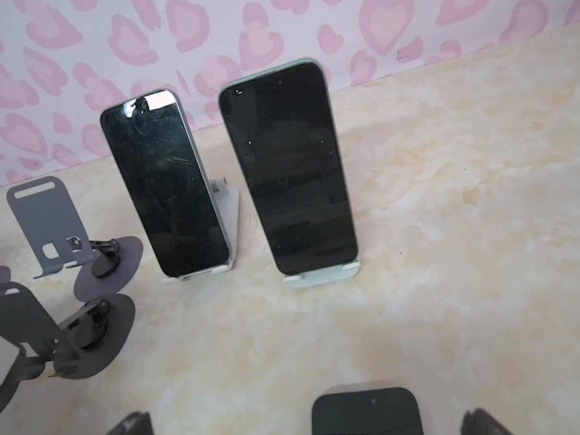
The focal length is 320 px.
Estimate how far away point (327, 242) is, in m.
0.262
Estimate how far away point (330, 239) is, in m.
0.260
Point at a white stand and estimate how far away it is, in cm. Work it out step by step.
Pixel: (343, 271)
Endpoints: (288, 284), (359, 267)
Span in pixels = sqrt((359 - 288)**2 + (284 - 267)**2) = 73 px
Physical span ~ 6.3 cm
Depth = focal length * physical span / span in pixels = 320 * 6.3 / 73 = 27.6 cm
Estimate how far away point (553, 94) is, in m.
0.350
